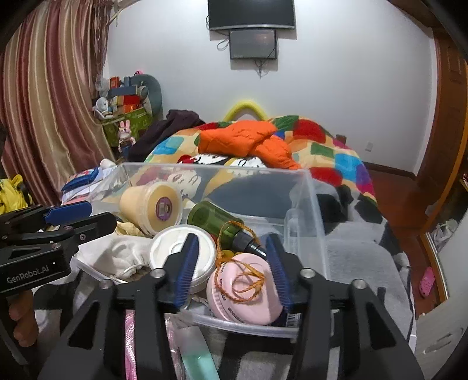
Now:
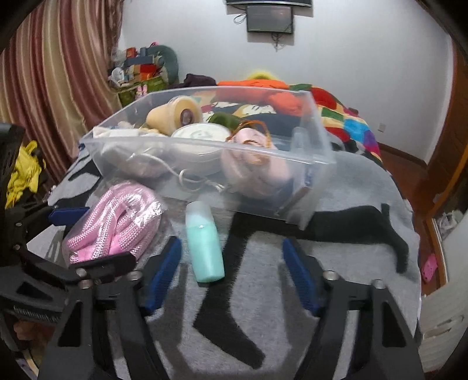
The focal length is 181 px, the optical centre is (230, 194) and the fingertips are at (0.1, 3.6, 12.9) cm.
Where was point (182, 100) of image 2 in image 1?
[158, 187]
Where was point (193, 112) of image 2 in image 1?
[171, 201]
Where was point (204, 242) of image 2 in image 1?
[203, 372]
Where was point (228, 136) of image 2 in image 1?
[212, 259]
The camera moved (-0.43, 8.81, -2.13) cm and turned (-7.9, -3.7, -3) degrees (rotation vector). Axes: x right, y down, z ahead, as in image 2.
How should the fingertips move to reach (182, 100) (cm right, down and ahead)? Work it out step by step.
Match in image 1: (158, 187)
Lens distortion: too large to triangulate
Estimated depth: about 20.8 cm
Right of the camera: about -6.3 cm
Down from the camera: about -12.3 cm
From the fingertips = (right, down, depth) - fingertips = (-6.3, -12.3, 20.8) - (0.1, 3.6, 12.9) = (-6.4, -15.9, 7.9) cm
Between the fingers? no
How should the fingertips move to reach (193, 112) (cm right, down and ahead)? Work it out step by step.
Match in image 1: (171, 201)
Lens distortion: too large to triangulate
Estimated depth: about 23.2 cm
Right of the camera: about -5.2 cm
Down from the camera: about -11.4 cm
From the fingertips = (right, down, depth) - fingertips = (-5.2, -11.4, 23.2) - (0.1, 3.6, 12.9) = (-5.3, -15.0, 10.3) cm
Between the fingers? no
